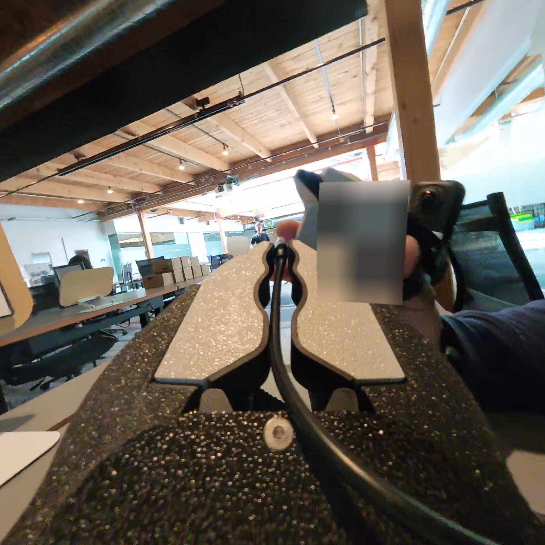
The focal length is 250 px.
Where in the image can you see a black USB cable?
(275, 315)

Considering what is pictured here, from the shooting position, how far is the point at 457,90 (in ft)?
11.596

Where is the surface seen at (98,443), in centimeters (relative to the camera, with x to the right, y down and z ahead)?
(-3.5, 3.5, 5.3)

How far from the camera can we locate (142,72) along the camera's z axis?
2219mm

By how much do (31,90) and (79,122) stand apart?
42.7cm

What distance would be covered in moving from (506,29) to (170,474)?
4.119m

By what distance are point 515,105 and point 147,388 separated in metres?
4.474

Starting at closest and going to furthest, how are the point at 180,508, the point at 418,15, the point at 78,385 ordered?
the point at 180,508
the point at 78,385
the point at 418,15

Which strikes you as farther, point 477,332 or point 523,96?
point 523,96

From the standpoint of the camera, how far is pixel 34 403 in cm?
46.6

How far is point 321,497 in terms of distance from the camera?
0.137ft

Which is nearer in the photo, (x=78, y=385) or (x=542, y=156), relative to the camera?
(x=78, y=385)

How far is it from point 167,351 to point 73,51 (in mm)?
2845

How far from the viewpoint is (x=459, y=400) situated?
57 millimetres

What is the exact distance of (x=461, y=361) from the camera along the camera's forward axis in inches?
9.09

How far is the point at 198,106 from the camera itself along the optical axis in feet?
12.017

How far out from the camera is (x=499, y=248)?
77.2 cm

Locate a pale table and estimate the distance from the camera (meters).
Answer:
[20,450], 0.332 meters

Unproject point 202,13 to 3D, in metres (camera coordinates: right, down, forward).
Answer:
(-0.550, -2.061, 1.945)
